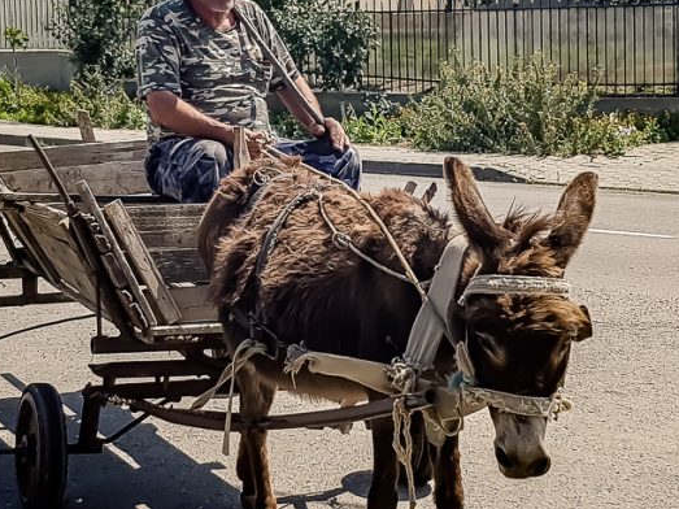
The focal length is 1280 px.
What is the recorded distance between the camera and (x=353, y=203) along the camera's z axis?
4.43 meters

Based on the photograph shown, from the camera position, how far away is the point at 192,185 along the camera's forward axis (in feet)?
19.4

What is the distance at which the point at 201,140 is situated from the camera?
588 cm

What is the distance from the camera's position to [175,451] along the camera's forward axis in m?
6.26

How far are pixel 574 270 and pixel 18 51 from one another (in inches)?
743

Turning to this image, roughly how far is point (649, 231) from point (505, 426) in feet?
28.9

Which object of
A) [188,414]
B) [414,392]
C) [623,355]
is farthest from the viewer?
[623,355]

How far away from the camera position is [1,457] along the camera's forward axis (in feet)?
20.0

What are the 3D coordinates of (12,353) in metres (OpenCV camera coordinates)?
(-2.04, 0.62, 7.87)

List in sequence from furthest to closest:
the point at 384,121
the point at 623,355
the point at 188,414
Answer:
1. the point at 384,121
2. the point at 623,355
3. the point at 188,414

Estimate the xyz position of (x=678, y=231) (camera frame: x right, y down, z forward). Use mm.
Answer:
(3132, -212, 12097)

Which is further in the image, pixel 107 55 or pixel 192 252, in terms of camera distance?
pixel 107 55

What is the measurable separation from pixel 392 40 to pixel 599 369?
54.2 ft

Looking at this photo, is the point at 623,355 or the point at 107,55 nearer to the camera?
the point at 623,355

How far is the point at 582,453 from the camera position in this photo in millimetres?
6026

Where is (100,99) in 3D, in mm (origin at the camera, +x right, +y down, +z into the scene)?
(-4276, -2780, 22690)

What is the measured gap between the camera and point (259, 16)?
21.5 ft

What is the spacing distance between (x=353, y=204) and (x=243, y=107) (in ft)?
6.26

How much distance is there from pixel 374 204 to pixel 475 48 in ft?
62.0

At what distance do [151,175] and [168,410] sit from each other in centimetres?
157

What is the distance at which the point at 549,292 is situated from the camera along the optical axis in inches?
141

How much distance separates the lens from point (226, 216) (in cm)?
509

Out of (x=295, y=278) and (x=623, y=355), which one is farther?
(x=623, y=355)
